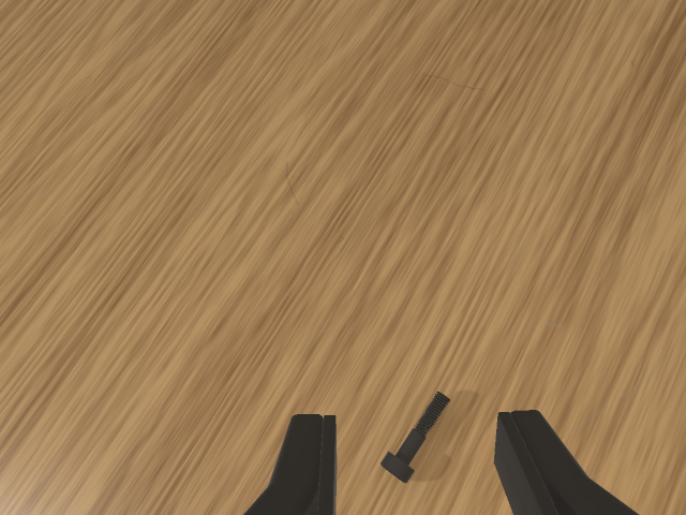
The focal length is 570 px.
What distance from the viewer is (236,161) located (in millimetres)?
287

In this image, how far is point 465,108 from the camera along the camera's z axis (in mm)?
265

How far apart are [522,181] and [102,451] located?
0.208 m

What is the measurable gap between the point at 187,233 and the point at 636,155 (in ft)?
0.667

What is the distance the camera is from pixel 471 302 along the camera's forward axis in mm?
224

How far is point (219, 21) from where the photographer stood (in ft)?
1.103

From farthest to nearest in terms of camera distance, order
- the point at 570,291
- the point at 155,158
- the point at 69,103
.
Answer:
the point at 69,103
the point at 155,158
the point at 570,291

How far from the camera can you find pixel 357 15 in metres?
0.310

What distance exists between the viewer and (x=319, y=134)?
281 millimetres

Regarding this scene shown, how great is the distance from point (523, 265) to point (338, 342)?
0.081m

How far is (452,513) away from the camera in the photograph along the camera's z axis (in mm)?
194

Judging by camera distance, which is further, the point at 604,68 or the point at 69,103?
the point at 69,103

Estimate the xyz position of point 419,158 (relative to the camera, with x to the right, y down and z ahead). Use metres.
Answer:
(0.035, -0.045, 0.260)

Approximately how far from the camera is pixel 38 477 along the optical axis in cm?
24.0

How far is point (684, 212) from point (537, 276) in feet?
0.203

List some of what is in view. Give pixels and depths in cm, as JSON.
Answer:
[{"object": "bolt", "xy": [414, 440], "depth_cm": 19.9}]

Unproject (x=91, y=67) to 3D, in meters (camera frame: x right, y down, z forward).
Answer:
(-0.150, -0.114, 0.347)
